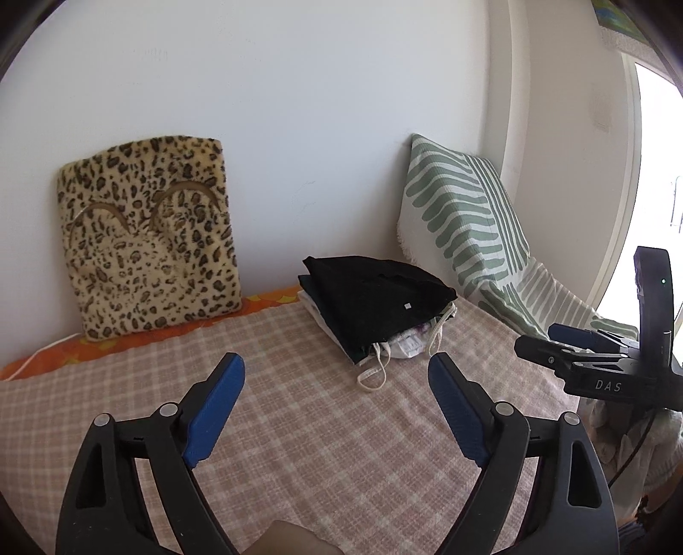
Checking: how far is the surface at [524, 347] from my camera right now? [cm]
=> 16.2
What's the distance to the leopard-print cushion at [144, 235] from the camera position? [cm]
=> 38.2
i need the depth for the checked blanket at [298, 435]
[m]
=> 0.294
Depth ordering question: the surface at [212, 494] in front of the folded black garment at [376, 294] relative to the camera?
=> yes
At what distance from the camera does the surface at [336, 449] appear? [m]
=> 0.281
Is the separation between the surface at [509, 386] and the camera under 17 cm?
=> no
